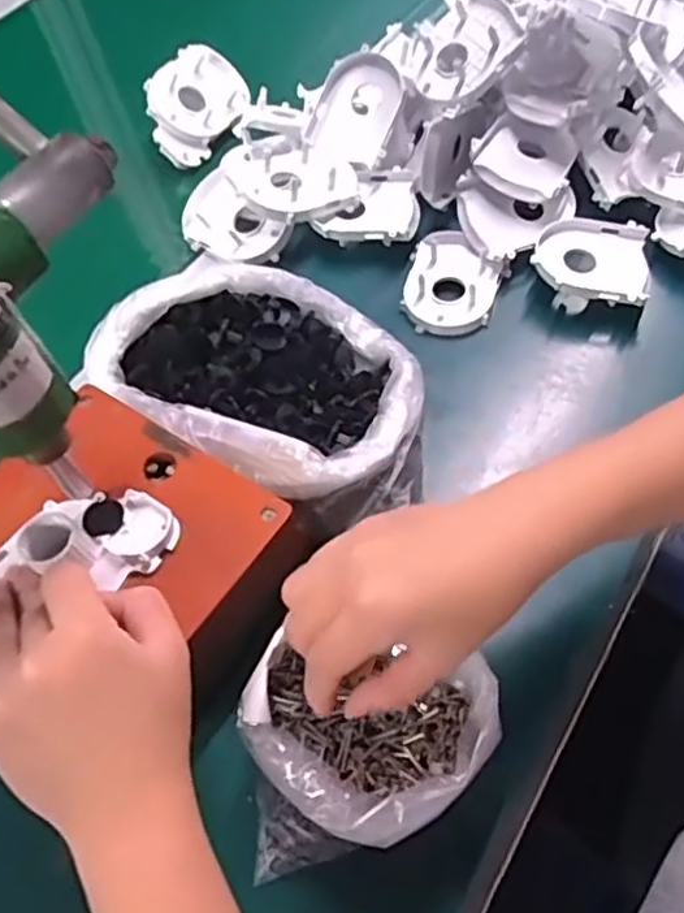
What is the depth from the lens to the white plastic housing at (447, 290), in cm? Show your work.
Opposite edges: (453, 230), (453, 337)
Physical span across the line of sight ≈ 7.7 cm
Span in the image = 337 − 230 = 107 px
Focal length ≈ 760 px
Distance = focal length × physical span ÷ span in the image = 760 × 7.7 ÷ 107 = 54.7 cm
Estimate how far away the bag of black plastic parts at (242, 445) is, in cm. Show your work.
Opposite edges: (109, 311), (421, 500)
Physical span across the line of sight ≈ 23.3 cm
Span in the image = √((421 − 109)² + (500 − 311)²) = 365 px
Distance = focal length × physical span ÷ span in the image = 760 × 23.3 ÷ 365 = 48.5 cm
